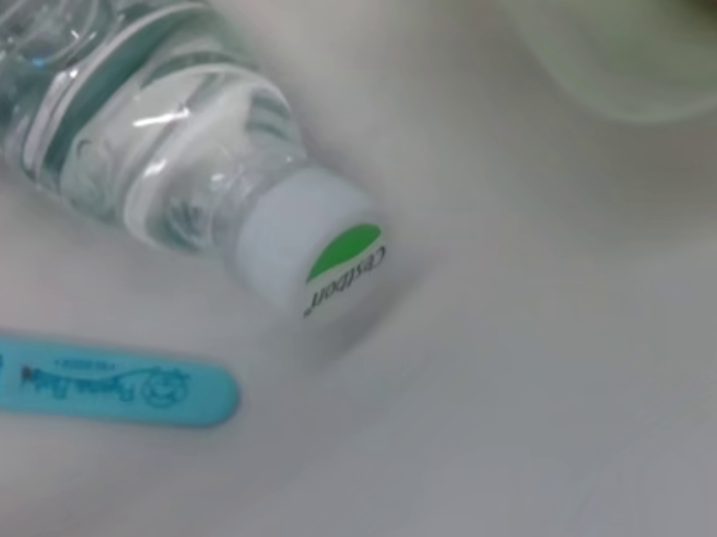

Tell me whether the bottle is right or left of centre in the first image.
Left
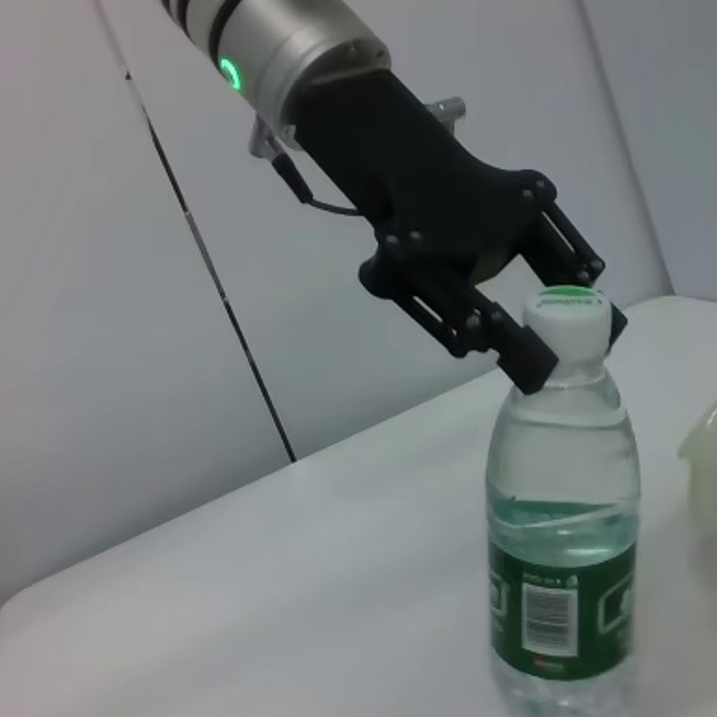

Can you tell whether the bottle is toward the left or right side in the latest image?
Right
